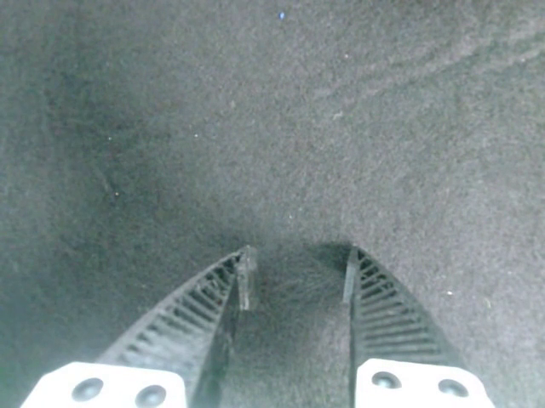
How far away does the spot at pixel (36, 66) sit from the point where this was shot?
5.8 inches
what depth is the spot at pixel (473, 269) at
4.9 inches
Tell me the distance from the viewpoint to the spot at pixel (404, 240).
5.0 inches
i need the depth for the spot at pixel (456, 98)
5.0 inches
